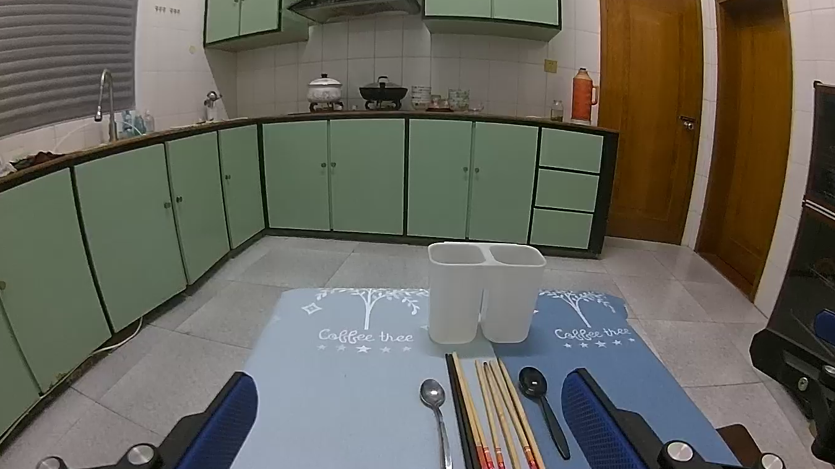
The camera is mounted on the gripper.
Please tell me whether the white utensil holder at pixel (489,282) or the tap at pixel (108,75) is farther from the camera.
tap

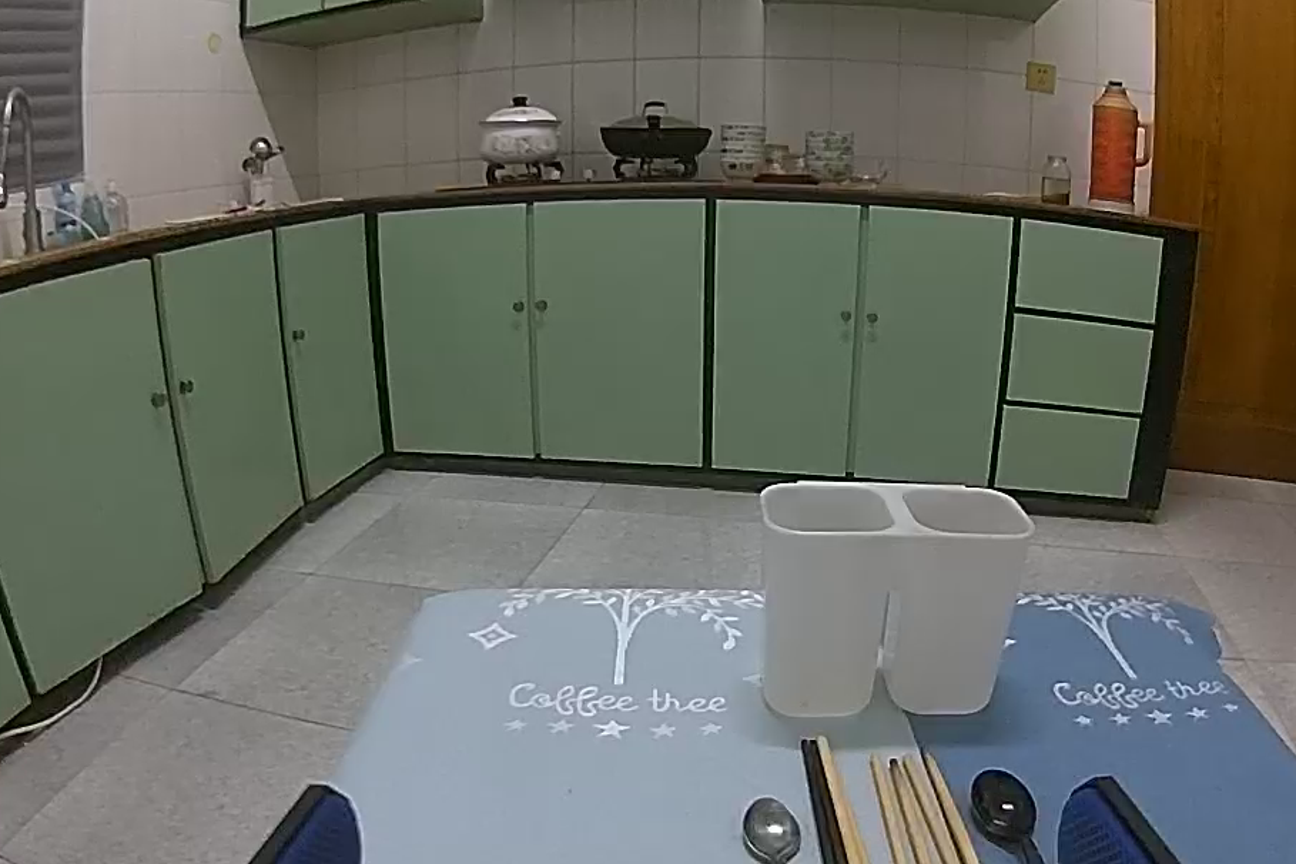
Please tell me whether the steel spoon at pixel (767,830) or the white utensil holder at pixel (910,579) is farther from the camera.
white utensil holder

